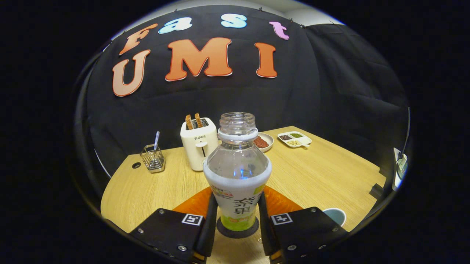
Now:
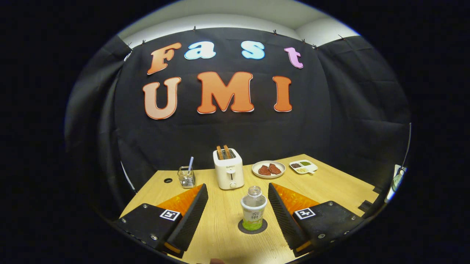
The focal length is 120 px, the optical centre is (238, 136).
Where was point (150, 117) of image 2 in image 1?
[117, 95]
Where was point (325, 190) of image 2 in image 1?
[326, 168]
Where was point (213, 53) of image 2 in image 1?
[189, 25]
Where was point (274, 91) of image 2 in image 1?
[256, 56]
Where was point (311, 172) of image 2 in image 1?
[305, 145]
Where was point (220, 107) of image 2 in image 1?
[191, 72]
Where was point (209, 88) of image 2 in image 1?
[180, 54]
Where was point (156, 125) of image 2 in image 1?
[122, 103]
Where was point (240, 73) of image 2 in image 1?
[216, 38]
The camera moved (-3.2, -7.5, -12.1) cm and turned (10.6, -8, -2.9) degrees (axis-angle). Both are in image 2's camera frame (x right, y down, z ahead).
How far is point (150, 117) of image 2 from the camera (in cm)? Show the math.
Same point in image 1: (117, 95)
Lens distortion: too large to triangulate
Depth by eye ≈ 61.5 cm
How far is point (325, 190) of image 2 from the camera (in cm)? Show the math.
Same point in image 1: (326, 168)
Lens distortion: too large to triangulate
Depth by eye ≈ 39.2 cm
